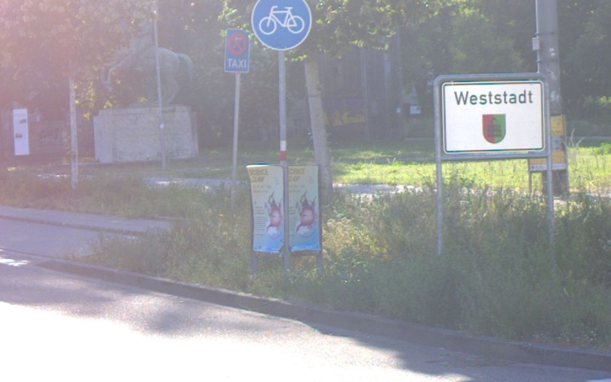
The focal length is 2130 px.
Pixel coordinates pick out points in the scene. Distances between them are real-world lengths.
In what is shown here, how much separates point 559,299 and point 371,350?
1.68 metres

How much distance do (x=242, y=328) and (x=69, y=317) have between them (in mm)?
2199

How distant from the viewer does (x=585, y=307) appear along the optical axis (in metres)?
15.5

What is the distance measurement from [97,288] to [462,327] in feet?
24.2

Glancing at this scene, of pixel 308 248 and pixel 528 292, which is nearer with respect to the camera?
pixel 528 292

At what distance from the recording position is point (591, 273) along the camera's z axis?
60.3ft

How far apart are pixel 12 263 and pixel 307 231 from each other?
787cm

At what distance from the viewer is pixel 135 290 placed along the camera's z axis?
2277 cm

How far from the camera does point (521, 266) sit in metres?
17.5

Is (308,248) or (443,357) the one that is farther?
(308,248)

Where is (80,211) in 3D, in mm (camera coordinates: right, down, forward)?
(-4233, 385, 39975)

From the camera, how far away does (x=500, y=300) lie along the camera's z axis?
1562cm

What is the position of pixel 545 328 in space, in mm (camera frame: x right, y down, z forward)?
(1725, 980, 15326)

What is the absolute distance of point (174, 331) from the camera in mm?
17912

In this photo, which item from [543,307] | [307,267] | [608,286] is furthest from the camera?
[307,267]

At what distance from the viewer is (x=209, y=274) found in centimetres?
2229

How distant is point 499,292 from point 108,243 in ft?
52.5

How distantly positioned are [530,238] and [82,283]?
20.5 ft

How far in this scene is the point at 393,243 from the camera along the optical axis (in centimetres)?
2220

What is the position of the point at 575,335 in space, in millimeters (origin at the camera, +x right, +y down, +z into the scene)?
(1950, 1039, 15405)

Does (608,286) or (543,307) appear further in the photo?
(608,286)

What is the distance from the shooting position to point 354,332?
17.6 metres

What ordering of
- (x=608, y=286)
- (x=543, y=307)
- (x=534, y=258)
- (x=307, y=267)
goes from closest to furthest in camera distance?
1. (x=543, y=307)
2. (x=608, y=286)
3. (x=534, y=258)
4. (x=307, y=267)
